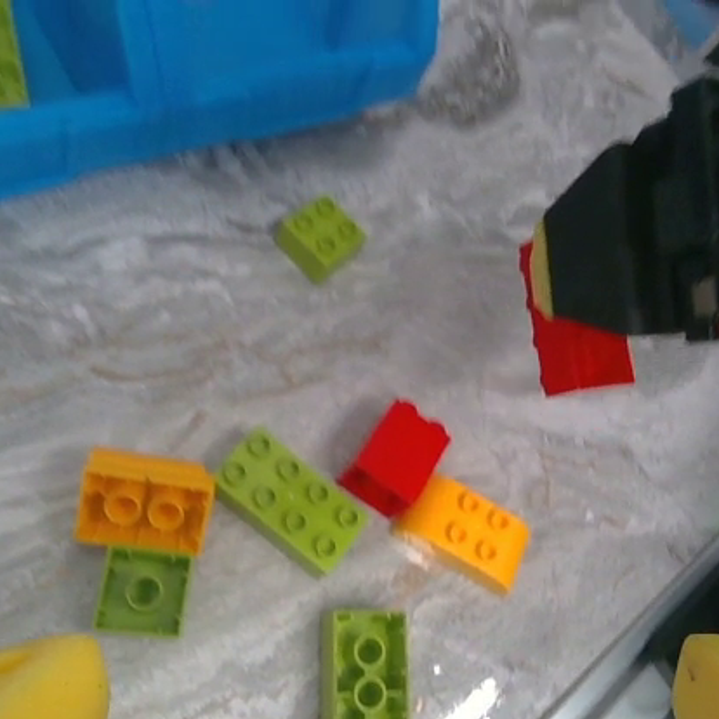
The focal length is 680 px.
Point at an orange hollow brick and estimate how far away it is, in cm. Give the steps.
Position in the image: (454, 525)
Edges: (448, 563), (483, 499)
Apparent span = sqrt((483 - 448)^2 + (563 - 499)^2) = 73 px
True span ≈ 3.3 cm
Distance from the camera = focal length * true span / apparent span = 680 * 3.3 / 73 = 30.7 cm
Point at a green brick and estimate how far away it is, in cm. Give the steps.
Position in the image: (296, 507)
Edges: (230, 455), (348, 549)
Apparent span = sqrt((348 - 230)^2 + (549 - 455)^2) = 151 px
True span ≈ 6.3 cm
Distance from the camera = focal length * true span / apparent span = 680 * 6.3 / 151 = 28.4 cm
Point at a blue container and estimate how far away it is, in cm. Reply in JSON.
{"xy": [134, 79], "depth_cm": 27.4}
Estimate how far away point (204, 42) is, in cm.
37.2
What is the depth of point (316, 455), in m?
0.318
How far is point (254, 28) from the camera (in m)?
0.388
